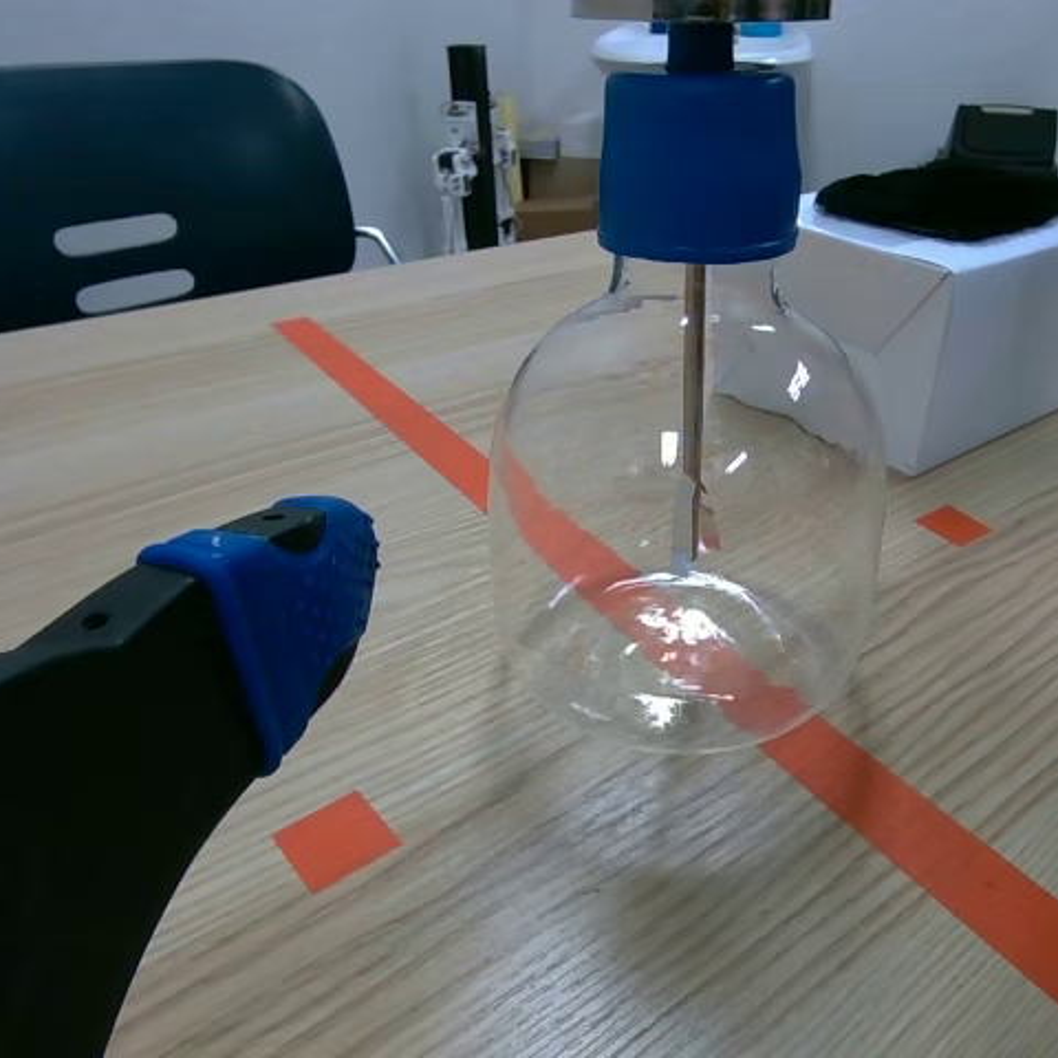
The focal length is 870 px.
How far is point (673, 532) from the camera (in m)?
0.166
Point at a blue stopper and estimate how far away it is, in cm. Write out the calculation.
Location: (702, 159)
Endpoints: (602, 168), (799, 168)
Size in the image = 799 − 602 = 197 px
Real size ≈ 3.6 cm
Distance = focal length × real size ÷ size in the image = 870 × 3.6 ÷ 197 = 15.9 cm
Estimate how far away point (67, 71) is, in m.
0.764
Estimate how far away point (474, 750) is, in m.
0.203
